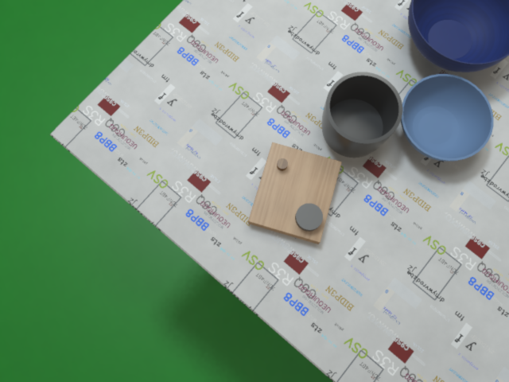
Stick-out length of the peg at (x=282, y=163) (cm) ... 1.1
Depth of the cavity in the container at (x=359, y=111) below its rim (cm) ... 6.8
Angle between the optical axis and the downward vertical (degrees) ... 13
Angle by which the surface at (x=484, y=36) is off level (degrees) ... 36
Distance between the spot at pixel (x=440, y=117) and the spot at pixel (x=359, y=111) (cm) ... 11.8
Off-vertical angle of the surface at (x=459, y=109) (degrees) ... 45
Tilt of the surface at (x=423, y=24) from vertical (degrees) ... 55
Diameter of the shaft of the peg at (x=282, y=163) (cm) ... 1.5
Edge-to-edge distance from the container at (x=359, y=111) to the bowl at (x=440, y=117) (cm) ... 0.6
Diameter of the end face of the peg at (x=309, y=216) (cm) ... 3.6
